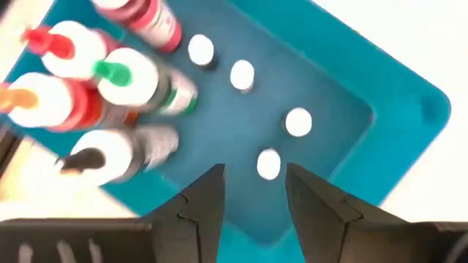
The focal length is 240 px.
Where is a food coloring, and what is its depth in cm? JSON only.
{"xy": [241, 75], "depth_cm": 16.6}
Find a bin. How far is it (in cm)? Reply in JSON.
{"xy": [409, 128], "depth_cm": 16.2}
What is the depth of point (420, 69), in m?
0.198
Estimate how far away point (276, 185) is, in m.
0.211
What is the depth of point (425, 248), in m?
0.036
